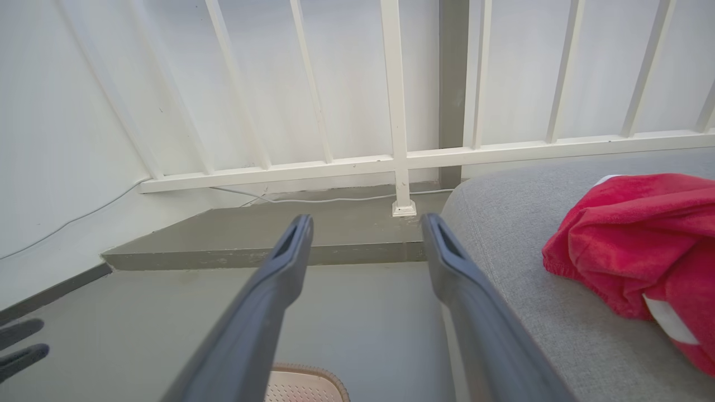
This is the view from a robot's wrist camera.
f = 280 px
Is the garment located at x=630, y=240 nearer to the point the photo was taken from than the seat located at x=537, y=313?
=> Yep.
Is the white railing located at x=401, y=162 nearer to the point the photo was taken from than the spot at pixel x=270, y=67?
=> Yep.
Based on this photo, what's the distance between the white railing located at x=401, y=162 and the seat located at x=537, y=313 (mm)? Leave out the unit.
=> 548
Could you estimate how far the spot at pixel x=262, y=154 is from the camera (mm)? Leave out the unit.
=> 788
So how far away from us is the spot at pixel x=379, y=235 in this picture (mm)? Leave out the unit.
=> 760
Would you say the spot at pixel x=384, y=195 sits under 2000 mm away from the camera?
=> Yep.
